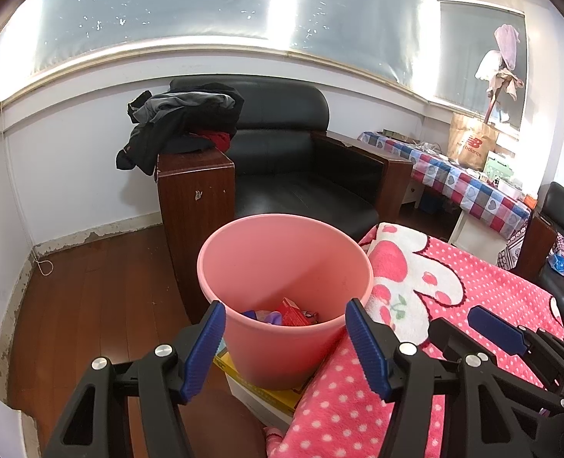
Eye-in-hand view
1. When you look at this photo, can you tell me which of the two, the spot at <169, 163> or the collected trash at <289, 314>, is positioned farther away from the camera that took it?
the spot at <169, 163>
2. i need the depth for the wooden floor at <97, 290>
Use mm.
787 mm
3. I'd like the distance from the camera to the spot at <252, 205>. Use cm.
79.5 cm
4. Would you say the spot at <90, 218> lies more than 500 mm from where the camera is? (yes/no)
yes
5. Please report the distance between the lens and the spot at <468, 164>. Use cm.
122.7 cm
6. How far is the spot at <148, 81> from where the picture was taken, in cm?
82.7 cm
